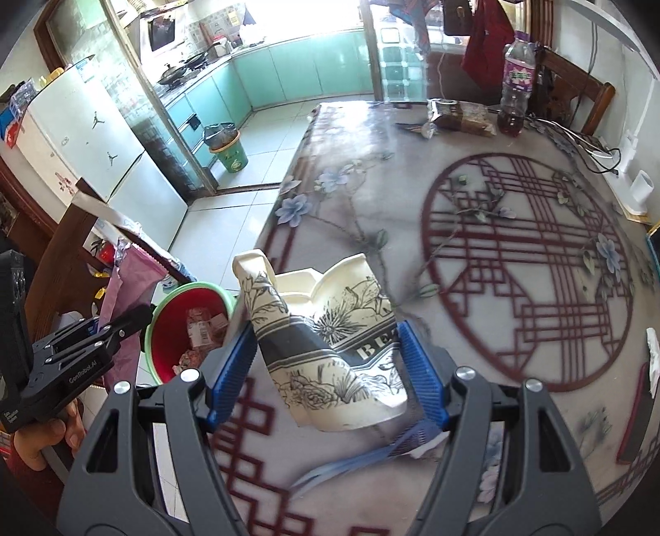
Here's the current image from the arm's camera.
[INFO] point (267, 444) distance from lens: 0.22 m
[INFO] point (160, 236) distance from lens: 1.46 m
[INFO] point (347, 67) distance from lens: 1.93 m
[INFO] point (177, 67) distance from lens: 1.46 m
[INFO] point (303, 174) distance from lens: 0.44 m
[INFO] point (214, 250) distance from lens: 1.43 m
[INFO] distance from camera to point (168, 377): 0.40 m
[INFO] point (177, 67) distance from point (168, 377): 2.42 m
